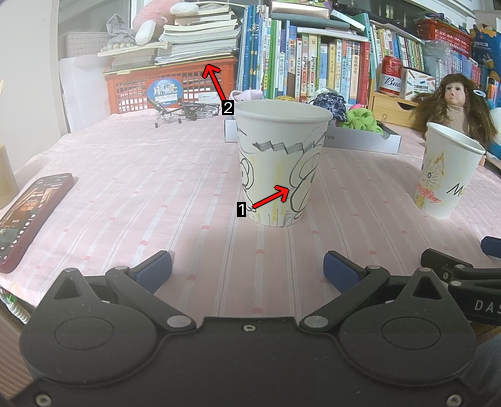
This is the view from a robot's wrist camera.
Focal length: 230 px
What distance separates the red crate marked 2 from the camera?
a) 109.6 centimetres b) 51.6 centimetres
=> b
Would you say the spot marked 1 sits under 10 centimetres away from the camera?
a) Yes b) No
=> b
